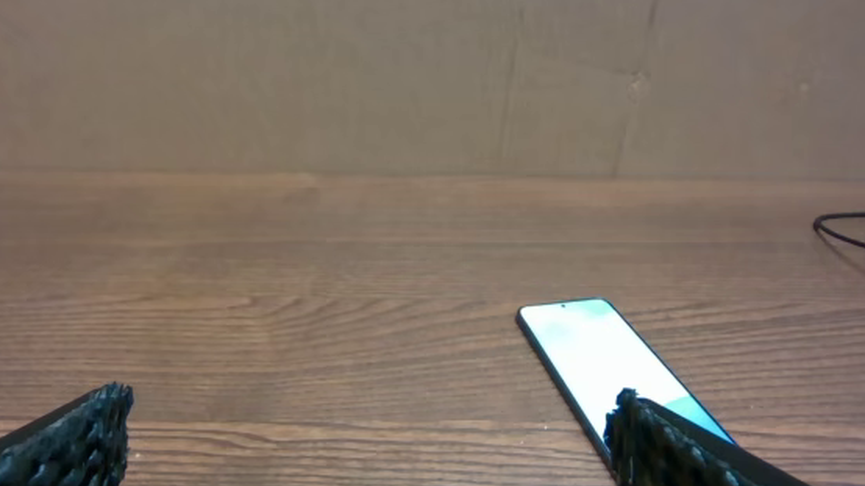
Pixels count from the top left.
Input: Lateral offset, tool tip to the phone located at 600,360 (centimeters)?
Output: 14.7 centimeters to the right
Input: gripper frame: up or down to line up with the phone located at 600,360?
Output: down
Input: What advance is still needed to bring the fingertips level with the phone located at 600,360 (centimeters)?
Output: 19.4 centimeters
